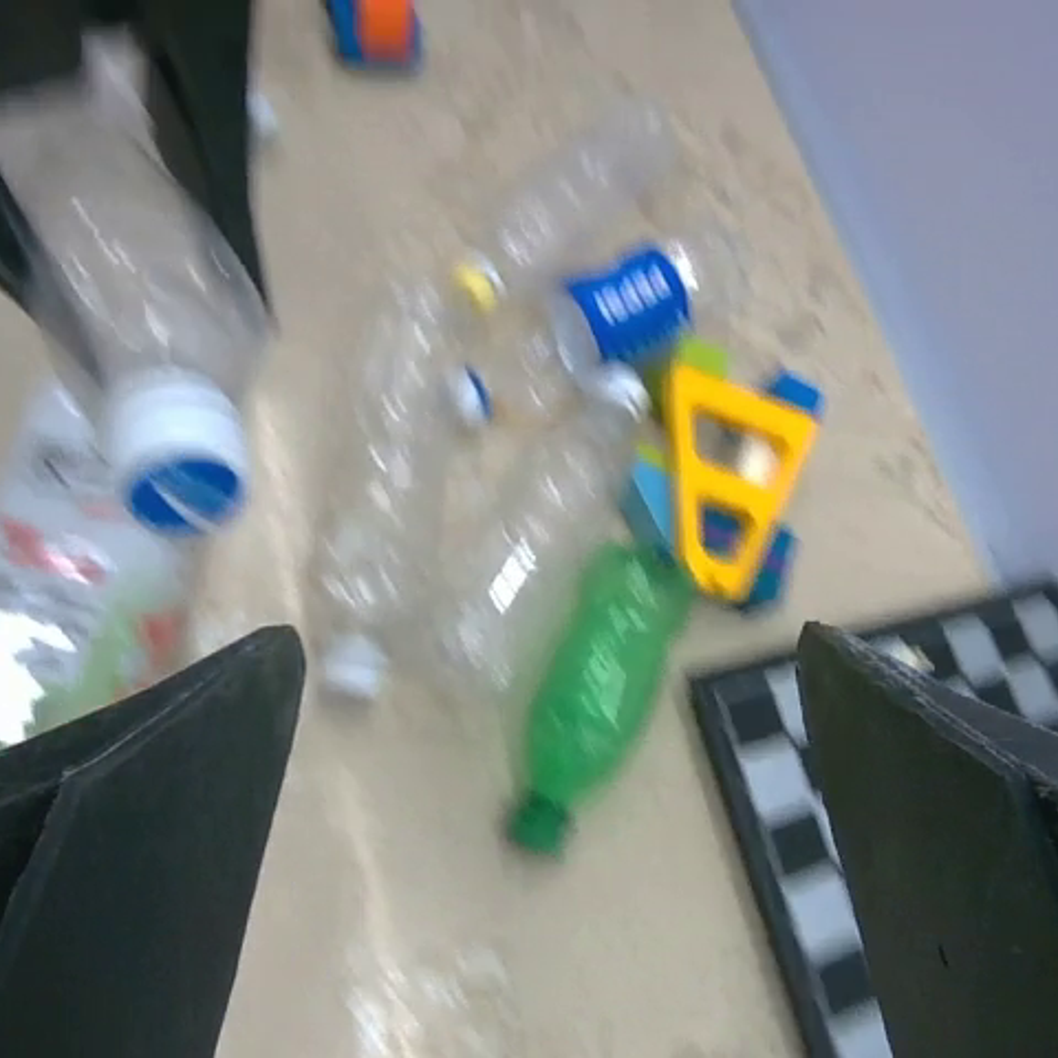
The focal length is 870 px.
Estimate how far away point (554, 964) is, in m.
0.42
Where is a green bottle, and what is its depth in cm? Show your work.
Position in the image: (594, 704)
Edges: (534, 852), (654, 549)
Apparent span = sqrt((654 - 534)**2 + (852 - 549)**2) = 326 px
Physical span ~ 16.1 cm
Distance from the camera = focal length * physical span / apparent span = 870 * 16.1 / 326 = 43.0 cm
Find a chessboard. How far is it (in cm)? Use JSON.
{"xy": [1010, 649], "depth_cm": 56.7}
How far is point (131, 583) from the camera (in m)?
0.35
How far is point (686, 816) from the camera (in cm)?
47.0
